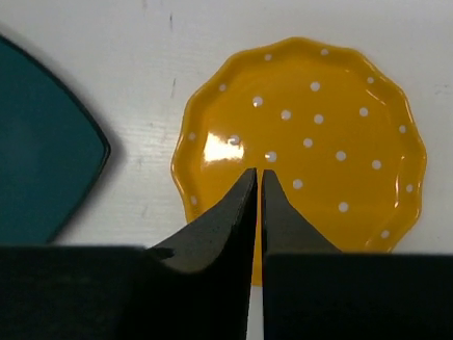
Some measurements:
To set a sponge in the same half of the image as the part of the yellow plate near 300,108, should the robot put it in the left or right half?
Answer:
Right
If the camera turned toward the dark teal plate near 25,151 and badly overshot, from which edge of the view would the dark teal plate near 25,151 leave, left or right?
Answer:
Right
